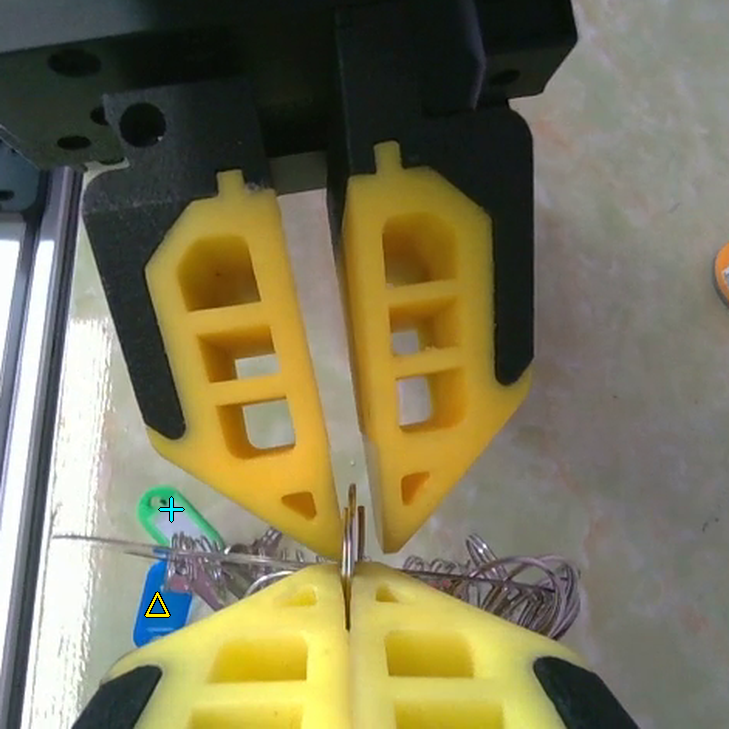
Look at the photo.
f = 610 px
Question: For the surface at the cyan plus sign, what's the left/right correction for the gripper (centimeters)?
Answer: 8.0 cm to the left

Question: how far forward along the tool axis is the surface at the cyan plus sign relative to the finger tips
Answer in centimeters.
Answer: 16.1 cm

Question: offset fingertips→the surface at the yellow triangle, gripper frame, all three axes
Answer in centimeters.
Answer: 8.1 cm to the left / 13.8 cm down / 12.7 cm forward

